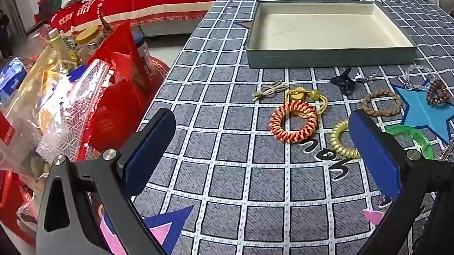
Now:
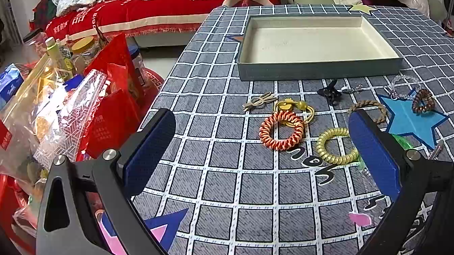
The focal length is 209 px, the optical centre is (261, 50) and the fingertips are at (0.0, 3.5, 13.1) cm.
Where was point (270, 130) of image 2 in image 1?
[282, 121]
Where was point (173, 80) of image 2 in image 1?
[179, 69]
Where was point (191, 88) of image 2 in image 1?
[197, 76]
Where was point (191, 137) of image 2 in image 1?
[197, 128]
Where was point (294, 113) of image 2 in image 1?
[306, 103]
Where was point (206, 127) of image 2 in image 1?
[213, 118]
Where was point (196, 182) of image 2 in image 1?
[202, 177]
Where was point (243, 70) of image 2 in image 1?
[252, 57]
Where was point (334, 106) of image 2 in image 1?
[348, 95]
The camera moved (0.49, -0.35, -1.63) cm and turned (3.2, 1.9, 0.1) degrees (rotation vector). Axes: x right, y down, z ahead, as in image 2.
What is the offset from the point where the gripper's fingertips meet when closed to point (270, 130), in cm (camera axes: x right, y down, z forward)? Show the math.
In image 1: (282, 121)
Lens distortion: small
Corrected for the turn = (282, 121) rotated by (-3.2, -1.9, -0.1) degrees = (276, 134)
Parallax in x = 276 - 270 = 6 px, too small to triangulate
Depth ≈ 25.1 cm
Right of the camera ≈ 1.2 cm
Down from the camera ≈ 10.2 cm
From the fingertips = (right, down, depth) - fingertips = (1.2, 10.2, 25.1) - (0.0, 3.5, 13.1) = (1.2, 6.7, 12.0) cm
Between the fingers? no
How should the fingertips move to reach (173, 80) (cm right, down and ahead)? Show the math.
In image 1: (179, 69)
Lens distortion: small
Corrected for the turn = (179, 69) rotated by (-3.2, -1.9, -0.1) degrees = (170, 81)
Parallax in x = 170 - 173 = -3 px, too small to triangulate
Depth ≈ 34.9 cm
Right of the camera ≈ -15.8 cm
Down from the camera ≈ 5.4 cm
From the fingertips = (right, down, depth) - fingertips = (-15.8, 5.4, 34.9) - (0.0, 3.5, 13.1) = (-15.8, 1.9, 21.8) cm
Between the fingers? no
